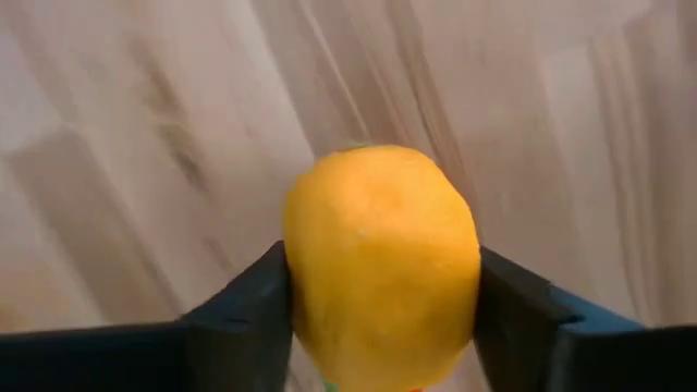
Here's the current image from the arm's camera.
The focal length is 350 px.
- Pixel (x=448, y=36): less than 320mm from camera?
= Yes.
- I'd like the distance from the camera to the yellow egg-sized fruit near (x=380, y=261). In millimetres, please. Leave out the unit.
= 81
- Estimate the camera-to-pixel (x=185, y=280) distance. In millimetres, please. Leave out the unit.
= 168
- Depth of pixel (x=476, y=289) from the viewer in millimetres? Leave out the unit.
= 88
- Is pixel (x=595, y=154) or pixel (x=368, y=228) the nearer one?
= pixel (x=368, y=228)
